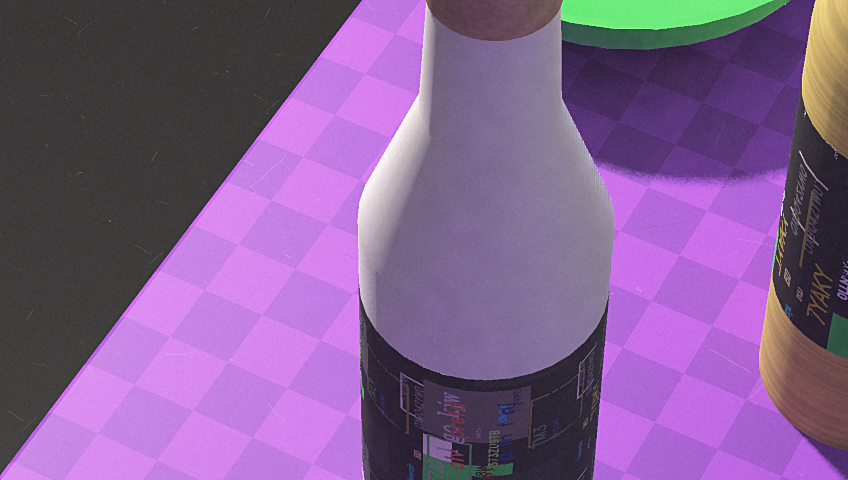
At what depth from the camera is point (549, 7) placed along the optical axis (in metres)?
0.609

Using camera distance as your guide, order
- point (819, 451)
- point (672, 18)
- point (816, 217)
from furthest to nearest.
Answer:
point (672, 18) → point (819, 451) → point (816, 217)

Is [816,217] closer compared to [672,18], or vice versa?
[816,217]

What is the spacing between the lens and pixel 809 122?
729 millimetres

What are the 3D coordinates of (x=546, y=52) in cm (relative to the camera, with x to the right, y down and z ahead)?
(2.6, -4.0, 62.0)

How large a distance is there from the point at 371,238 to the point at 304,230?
187mm

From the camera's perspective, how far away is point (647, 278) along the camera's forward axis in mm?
843

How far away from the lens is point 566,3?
90.7 centimetres

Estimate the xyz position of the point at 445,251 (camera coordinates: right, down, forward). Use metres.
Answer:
(0.005, 0.003, 0.652)

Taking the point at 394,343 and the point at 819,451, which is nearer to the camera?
the point at 394,343

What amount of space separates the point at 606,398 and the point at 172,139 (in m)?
1.342

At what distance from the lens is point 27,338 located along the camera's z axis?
79.33 inches

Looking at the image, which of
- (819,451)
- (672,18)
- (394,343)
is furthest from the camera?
(672,18)

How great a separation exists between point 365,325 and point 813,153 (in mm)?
126

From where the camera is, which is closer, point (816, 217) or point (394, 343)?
point (394, 343)

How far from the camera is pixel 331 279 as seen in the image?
84.2 centimetres

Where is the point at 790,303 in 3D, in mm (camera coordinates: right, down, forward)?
(98, 17, 779)

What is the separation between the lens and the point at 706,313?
835mm

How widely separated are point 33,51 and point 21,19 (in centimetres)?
3.5

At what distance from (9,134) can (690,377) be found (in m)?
1.372

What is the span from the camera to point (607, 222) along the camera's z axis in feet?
2.201

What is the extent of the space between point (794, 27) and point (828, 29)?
0.657ft

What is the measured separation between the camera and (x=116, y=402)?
0.814 metres
